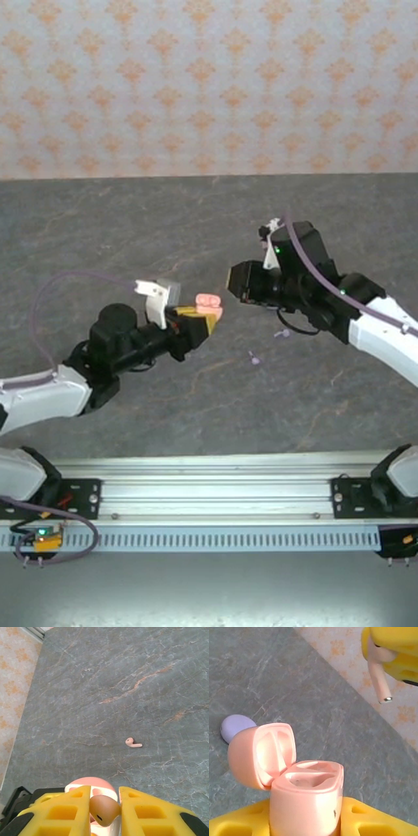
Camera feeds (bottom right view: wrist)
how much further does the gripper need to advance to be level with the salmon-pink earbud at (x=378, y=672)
38 mm.
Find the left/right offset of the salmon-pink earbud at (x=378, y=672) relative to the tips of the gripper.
32 mm to the right.
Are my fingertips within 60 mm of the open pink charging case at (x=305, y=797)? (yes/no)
Yes.
